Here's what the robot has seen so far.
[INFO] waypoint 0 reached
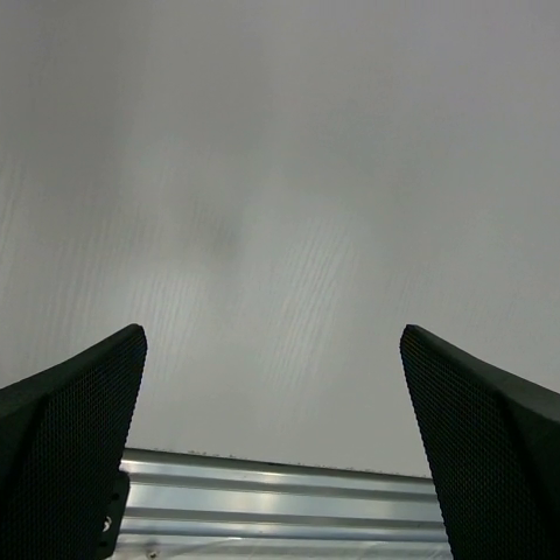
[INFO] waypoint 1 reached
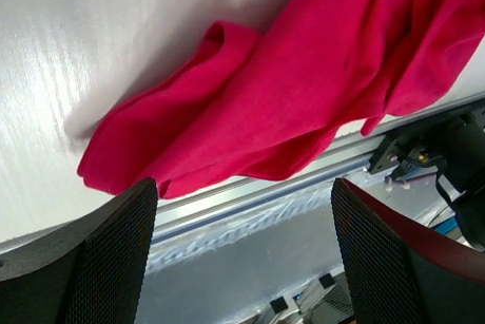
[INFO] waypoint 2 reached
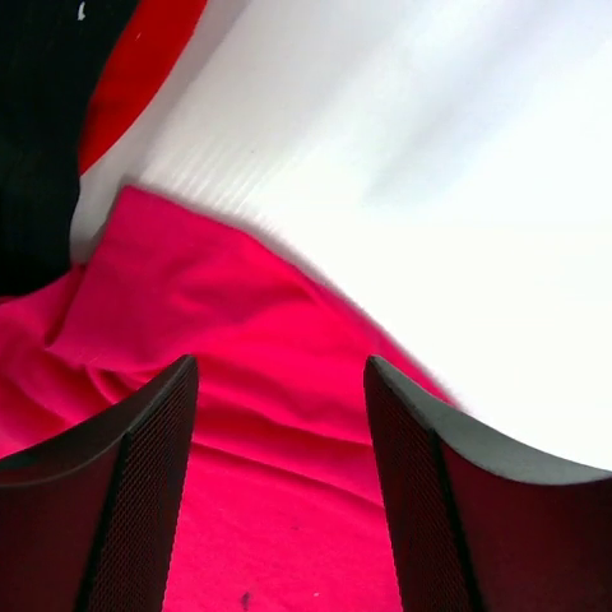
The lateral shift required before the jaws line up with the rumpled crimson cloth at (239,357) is 23 millimetres to the left.
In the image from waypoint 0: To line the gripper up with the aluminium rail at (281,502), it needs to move 3 millimetres to the right.
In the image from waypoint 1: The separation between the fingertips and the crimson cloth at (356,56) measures 129 millimetres.
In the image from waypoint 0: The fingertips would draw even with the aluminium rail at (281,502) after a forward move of 22 millimetres.
